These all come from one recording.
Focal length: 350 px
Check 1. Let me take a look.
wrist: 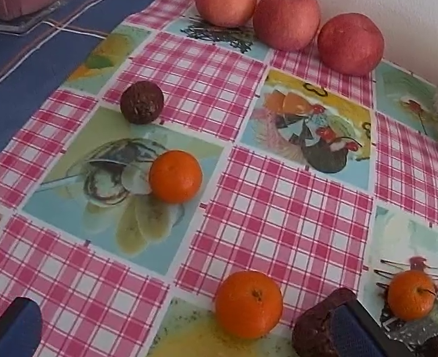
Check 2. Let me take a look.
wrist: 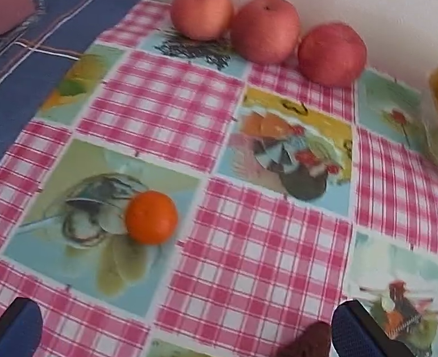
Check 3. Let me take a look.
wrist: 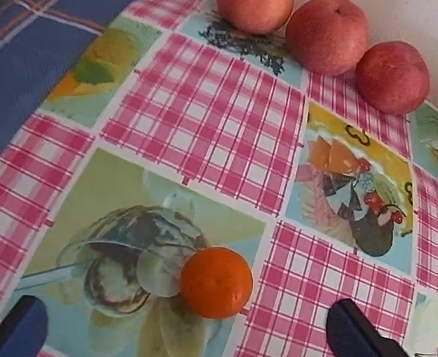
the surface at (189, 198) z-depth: 20.3 cm
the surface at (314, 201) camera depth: 22.7 cm
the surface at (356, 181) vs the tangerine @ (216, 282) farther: the surface at (356, 181)
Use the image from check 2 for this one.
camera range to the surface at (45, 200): 23.8 cm
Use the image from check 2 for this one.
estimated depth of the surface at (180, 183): 26.5 cm
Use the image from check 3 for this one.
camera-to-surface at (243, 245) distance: 19.9 cm
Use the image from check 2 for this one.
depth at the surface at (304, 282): 23.7 cm
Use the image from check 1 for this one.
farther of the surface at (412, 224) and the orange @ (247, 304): the surface at (412, 224)
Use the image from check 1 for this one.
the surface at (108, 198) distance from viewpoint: 23.3 cm
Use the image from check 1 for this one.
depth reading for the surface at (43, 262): 19.8 cm
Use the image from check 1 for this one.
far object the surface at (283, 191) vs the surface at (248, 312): the surface at (283, 191)
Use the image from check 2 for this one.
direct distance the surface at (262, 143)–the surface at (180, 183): 8.1 cm
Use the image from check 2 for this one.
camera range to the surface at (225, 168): 27.6 cm
